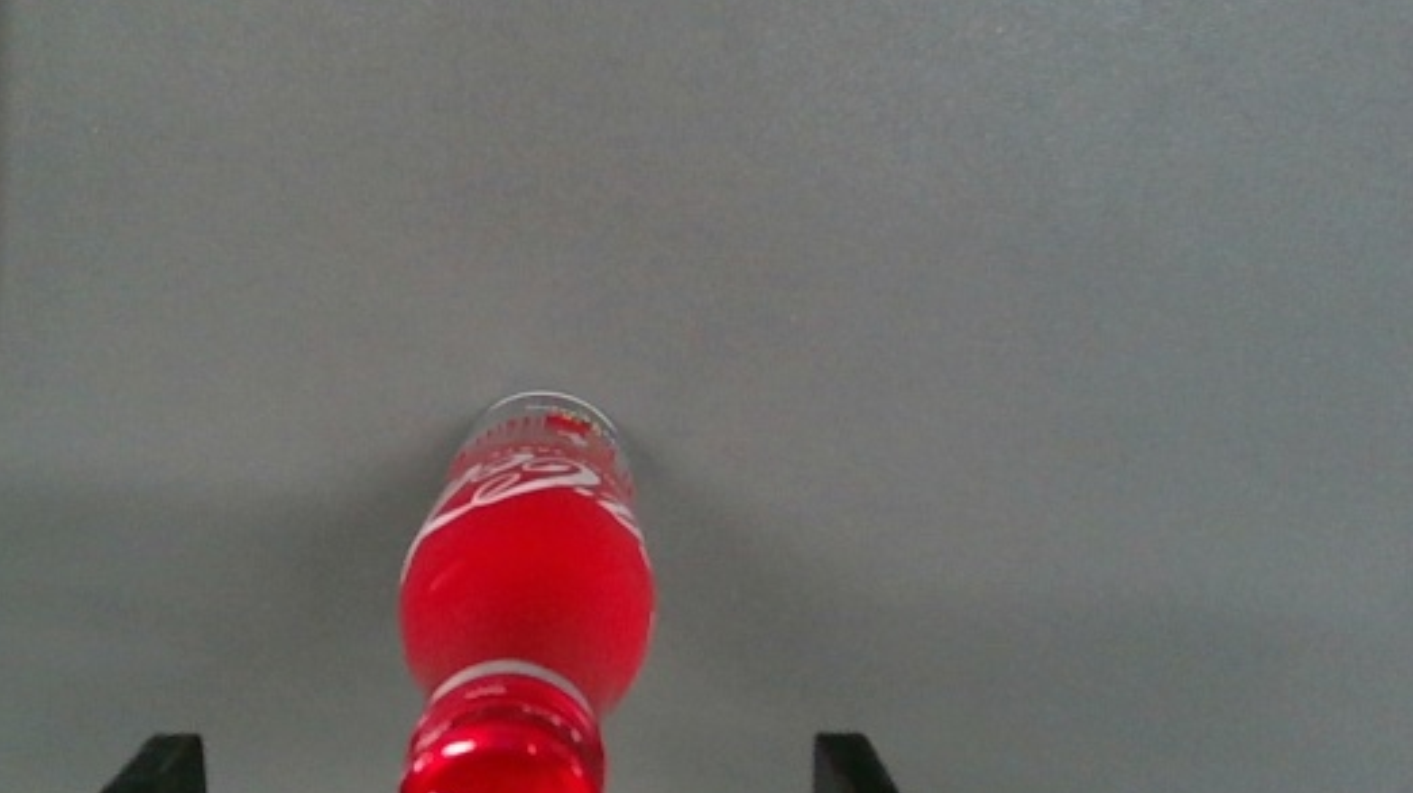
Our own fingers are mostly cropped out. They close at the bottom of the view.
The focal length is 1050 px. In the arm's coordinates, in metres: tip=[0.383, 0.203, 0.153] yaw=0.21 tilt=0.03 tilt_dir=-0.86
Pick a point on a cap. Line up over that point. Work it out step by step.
Cap: at (507, 761)
Spot straight below the gripper: (499, 754)
Error right in the picture ≈ 0.001 m
Error up in the picture ≈ 0.006 m
Picture right, in the arm's axes = (cos(yaw), sin(yaw)) = (cos(0.21), sin(0.21)) = (0.978, 0.208)
Picture up, in the arm's axes = (-sin(yaw), cos(yaw)) = (-0.208, 0.978)
Move = error right * picture right + error up * picture up = 0.001 * (0.978, 0.208) + 0.006 * (-0.208, 0.978) = (0.000, 0.006) m
New position = tip + move = (0.383, 0.203) + (0.000, 0.006) = (0.383, 0.209) m
Distance to move = sqrt(0.000^2 + 0.006^2) = 0.006 m
Lined up before moving (within 0.02 m)? 0.006 < 0.02, so yes
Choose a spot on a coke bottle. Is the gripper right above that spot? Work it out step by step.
Coke bottle: at (526, 572)
Spot straight below the gripper: (499, 754)
Error right in the picture ≈ 0.004 m
Error up in the picture ≈ 0.017 m
Picture right, in the arm's axes = (cos(yaw), sin(yaw)) = (cos(0.21), sin(0.21)) = (0.978, 0.208)
Picture up, in the arm's axes = (-sin(yaw), cos(yaw)) = (-0.208, 0.978)
Move = error right * picture right + error up * picture up = 0.004 * (0.978, 0.208) + 0.017 * (-0.208, 0.978) = (0.000, 0.017) m
New position = tip + move = (0.383, 0.203) + (0.000, 0.017) = (0.383, 0.220) m
Distance to move = sqrt(0.000^2 + 0.017^2) = 0.017 m
Lined up (within 0.02 m)? 0.017 < 0.02, so yes
